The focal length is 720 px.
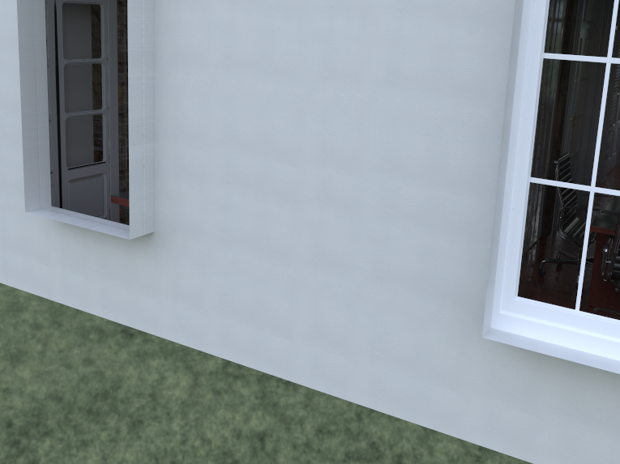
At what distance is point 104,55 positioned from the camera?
6.02 m

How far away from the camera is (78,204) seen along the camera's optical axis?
6.15 meters

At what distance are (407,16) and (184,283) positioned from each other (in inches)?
85.9

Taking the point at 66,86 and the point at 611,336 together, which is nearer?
the point at 611,336

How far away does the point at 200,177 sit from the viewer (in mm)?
4279

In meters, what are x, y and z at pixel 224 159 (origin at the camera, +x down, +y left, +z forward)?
(-0.42, 0.49, 4.15)

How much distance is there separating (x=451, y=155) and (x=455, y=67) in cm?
42

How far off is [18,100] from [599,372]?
13.3 feet

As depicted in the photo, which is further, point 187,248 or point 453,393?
point 187,248

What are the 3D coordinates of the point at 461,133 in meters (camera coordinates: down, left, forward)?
(-0.47, -0.72, 3.36)

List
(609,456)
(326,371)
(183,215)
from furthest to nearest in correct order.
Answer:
(183,215) > (326,371) > (609,456)

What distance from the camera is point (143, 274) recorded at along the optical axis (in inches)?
186

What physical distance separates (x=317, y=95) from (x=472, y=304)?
1.33 meters

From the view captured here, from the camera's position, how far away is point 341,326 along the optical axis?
3.99 meters

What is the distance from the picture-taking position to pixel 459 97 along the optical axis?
131 inches

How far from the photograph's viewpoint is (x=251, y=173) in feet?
13.4

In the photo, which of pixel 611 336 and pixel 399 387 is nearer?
pixel 611 336

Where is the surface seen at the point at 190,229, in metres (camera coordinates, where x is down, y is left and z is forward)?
(-0.02, 0.72, 4.41)

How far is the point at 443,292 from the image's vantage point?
3.61m

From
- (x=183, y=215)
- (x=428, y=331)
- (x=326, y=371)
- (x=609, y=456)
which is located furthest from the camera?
(x=183, y=215)

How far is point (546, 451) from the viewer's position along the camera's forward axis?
11.5 ft

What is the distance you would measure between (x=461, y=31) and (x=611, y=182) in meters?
7.43

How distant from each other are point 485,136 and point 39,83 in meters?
3.02
